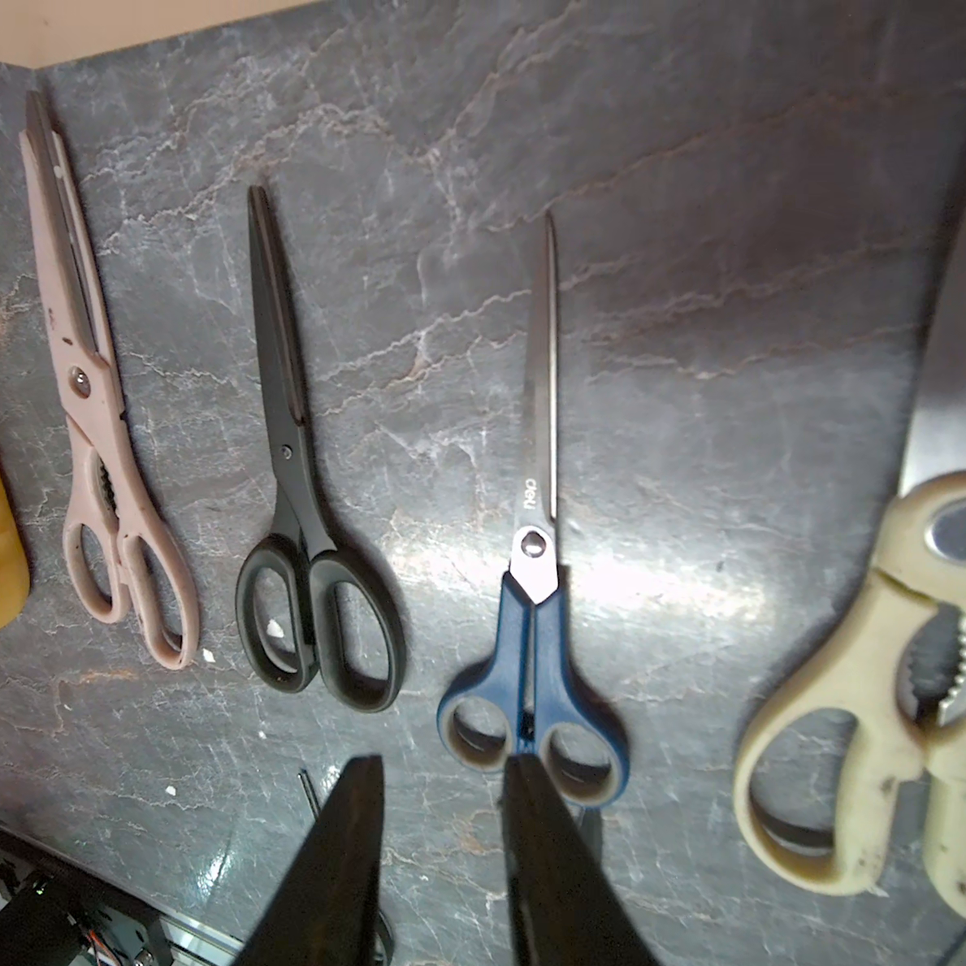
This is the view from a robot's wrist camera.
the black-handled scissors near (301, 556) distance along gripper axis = 4.2 inches
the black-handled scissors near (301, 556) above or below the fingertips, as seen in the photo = above
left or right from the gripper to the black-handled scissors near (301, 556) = left
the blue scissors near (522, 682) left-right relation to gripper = right
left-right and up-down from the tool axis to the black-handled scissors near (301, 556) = 2.0 inches left / 1.0 inches down
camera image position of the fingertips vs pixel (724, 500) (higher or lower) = lower
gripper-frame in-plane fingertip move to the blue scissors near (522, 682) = 1.1 inches right / 2.0 inches down
